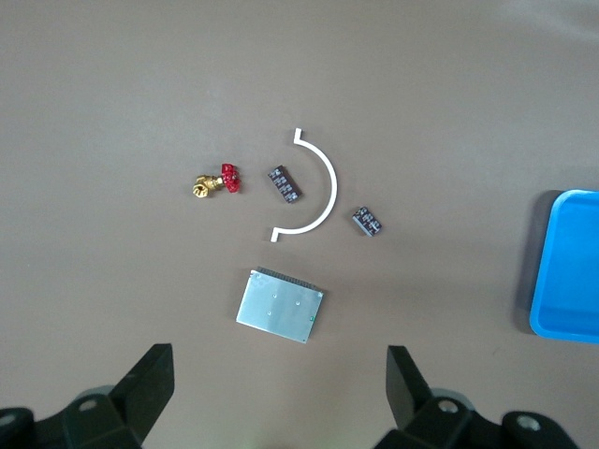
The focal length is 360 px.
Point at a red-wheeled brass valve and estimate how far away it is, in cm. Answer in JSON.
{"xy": [229, 178], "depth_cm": 60.4}
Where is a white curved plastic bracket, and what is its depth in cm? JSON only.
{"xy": [298, 140], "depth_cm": 61.6}
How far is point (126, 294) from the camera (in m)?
0.67
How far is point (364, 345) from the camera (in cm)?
67.5
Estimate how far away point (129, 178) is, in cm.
64.7
